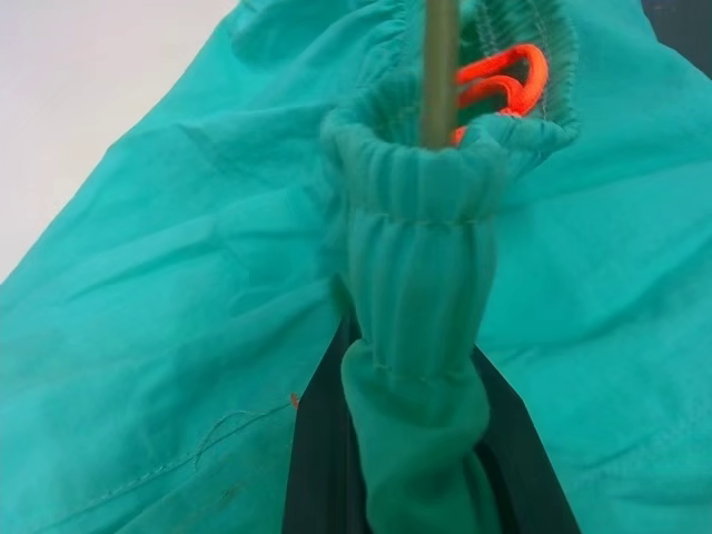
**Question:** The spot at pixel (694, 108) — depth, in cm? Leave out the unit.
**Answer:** 12.0

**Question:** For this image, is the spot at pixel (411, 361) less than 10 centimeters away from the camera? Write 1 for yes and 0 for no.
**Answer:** 1

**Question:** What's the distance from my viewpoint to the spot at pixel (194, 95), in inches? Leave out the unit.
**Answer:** 6.0

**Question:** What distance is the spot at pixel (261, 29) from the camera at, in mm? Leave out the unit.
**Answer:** 156

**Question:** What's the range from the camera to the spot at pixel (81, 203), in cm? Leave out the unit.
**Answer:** 13.5

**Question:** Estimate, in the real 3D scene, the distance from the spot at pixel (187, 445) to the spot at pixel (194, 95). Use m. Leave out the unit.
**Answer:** 0.116

